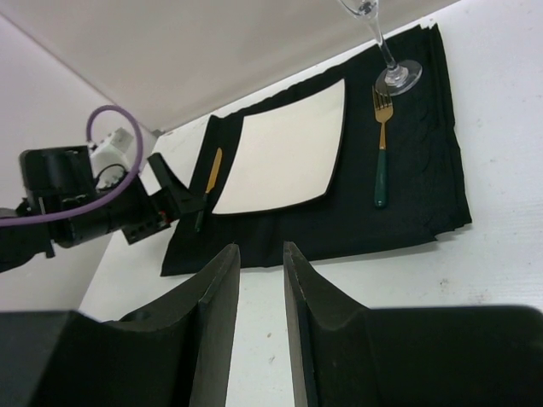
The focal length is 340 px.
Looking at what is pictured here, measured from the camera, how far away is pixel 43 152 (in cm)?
37.5

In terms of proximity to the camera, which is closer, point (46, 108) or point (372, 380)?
point (372, 380)

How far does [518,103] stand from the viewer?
35.1 centimetres

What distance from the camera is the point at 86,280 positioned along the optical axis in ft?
2.640

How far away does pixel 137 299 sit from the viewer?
0.594 meters

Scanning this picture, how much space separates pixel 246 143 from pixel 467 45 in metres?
0.352

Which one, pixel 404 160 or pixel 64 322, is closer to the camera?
pixel 64 322

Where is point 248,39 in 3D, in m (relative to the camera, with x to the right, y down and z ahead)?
(-0.043, -0.314, 0.646)

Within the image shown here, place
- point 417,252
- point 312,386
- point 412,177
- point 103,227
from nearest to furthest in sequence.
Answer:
point 312,386
point 417,252
point 412,177
point 103,227

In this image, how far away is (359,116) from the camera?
1.547 ft

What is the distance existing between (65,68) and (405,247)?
0.896 metres

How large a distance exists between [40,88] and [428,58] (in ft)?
2.702

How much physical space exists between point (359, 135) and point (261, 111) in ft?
0.776

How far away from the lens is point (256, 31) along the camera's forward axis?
62.7 cm

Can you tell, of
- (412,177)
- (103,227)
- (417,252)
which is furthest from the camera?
(103,227)

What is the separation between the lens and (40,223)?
1.175ft

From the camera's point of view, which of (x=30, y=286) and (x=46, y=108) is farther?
(x=46, y=108)

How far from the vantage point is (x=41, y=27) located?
73.8cm

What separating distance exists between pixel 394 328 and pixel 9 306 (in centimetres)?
87.4

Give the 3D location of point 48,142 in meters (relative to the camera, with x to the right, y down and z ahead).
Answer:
(-0.519, -0.141, 0.781)

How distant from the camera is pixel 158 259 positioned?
61.8cm

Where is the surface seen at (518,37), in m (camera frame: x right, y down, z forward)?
(0.290, -0.194, 0.392)

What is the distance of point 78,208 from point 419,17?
1.853 feet
